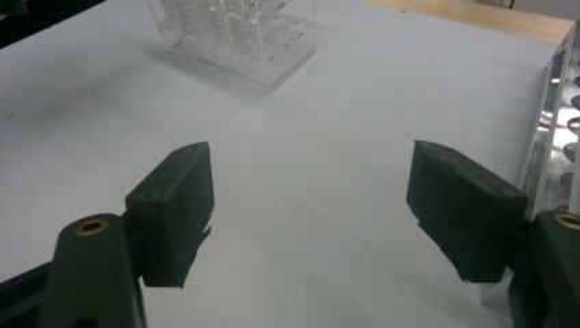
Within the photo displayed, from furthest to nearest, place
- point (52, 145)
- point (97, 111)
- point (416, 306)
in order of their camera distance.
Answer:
point (97, 111)
point (52, 145)
point (416, 306)

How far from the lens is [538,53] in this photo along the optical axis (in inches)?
11.29

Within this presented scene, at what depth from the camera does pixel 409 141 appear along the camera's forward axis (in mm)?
234

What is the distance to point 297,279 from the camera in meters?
0.176

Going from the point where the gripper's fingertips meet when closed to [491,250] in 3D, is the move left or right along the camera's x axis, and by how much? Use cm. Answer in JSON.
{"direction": "right", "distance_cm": 4.1}

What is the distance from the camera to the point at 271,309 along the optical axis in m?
0.167

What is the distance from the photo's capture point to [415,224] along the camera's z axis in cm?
19.2

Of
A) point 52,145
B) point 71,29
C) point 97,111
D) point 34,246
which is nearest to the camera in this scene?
point 34,246

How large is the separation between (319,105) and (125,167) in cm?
17.2

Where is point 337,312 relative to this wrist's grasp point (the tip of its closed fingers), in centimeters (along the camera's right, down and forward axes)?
(1.7, 7.6, 5.1)

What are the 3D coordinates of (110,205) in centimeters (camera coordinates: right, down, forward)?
(-13.3, 3.1, 21.9)

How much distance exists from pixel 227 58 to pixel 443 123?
20.9 cm

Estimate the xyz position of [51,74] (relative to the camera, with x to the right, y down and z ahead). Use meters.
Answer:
(-0.268, -0.101, 0.332)

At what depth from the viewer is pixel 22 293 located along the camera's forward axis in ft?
0.201

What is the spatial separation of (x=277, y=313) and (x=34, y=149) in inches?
10.08

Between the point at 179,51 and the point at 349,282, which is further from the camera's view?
the point at 179,51

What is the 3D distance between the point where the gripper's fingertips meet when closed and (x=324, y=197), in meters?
0.100

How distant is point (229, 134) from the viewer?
255 millimetres

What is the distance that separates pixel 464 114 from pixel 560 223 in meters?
0.211

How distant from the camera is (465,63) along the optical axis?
288 mm

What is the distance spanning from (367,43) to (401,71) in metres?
0.059

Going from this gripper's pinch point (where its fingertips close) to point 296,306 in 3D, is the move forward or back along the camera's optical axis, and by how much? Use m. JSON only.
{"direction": "forward", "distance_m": 0.054}

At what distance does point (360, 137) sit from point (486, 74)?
0.144 m

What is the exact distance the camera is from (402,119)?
0.249m

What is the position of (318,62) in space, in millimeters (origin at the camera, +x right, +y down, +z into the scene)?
(29, -106, 308)

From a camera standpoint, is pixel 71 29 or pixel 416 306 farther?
pixel 71 29

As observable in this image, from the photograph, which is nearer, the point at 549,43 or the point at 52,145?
the point at 52,145
